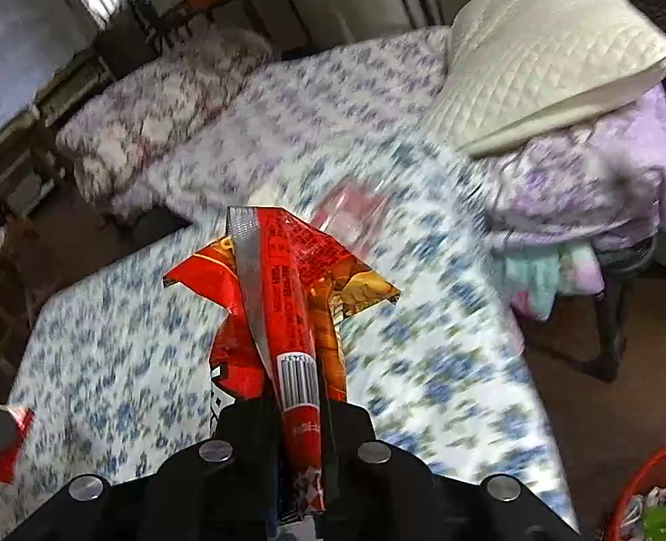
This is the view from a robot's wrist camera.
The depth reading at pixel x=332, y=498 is 7.3 cm.
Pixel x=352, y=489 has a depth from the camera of 7.6 cm.
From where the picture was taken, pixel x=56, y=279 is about 151.7 cm away.
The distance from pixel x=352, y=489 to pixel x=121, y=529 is 4.6 cm.
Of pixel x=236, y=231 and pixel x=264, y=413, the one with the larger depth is pixel x=236, y=231.
